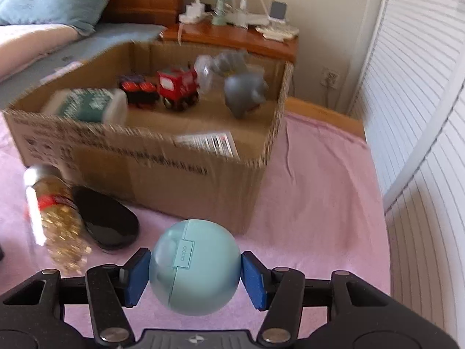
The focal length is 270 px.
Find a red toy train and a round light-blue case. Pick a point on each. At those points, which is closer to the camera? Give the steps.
Red toy train: pixel (178, 85), depth ≈ 29.3 cm
Round light-blue case: pixel (194, 267), depth ≈ 11.9 cm
Comparison: 11.9 < 29.3
Closer to the camera: round light-blue case
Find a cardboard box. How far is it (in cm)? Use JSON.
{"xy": [168, 168], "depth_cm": 18.6}
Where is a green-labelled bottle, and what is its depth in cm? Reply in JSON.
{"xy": [87, 105], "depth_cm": 24.5}
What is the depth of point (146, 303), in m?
0.18
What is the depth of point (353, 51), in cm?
95.2
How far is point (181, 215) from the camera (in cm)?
21.8
